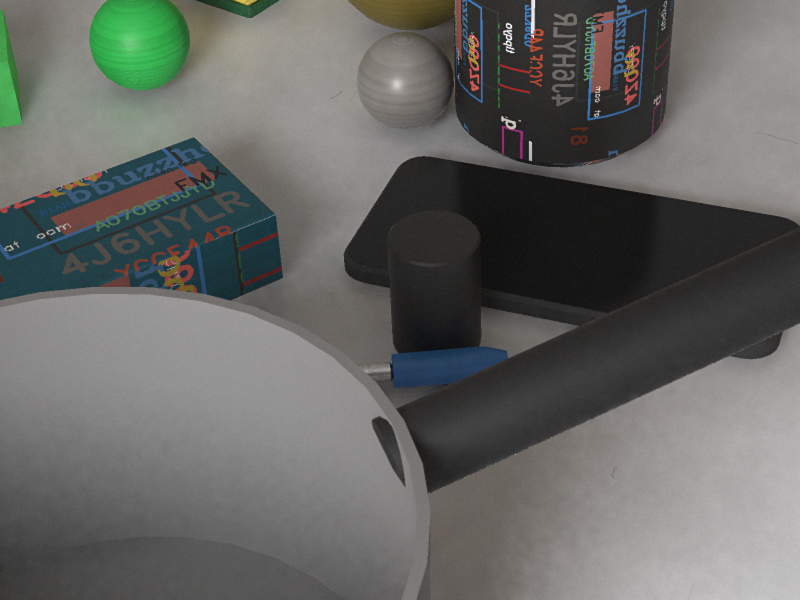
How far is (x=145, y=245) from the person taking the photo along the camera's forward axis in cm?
52.0

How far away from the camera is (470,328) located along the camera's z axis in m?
0.505

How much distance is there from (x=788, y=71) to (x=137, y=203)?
0.290 meters

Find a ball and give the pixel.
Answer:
[405, 81]

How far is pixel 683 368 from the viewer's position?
0.363 meters

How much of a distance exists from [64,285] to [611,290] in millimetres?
187

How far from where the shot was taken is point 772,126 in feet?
2.024

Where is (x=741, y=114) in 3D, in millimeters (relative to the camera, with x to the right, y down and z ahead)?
(141, -77, 625)

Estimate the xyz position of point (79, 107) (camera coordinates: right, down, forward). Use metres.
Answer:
(-0.138, -0.083, 0.650)

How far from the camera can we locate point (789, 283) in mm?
364

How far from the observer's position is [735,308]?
0.362 m

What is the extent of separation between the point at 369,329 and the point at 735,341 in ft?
0.613

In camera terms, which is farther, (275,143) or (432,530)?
(275,143)

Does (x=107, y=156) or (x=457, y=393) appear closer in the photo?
(x=457, y=393)

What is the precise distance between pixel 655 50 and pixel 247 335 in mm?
253

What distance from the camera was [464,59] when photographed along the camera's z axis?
592mm

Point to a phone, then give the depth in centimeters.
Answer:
(563, 238), 55.0 centimeters

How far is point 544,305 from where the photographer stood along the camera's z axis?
0.523 m

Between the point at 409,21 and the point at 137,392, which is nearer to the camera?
the point at 137,392
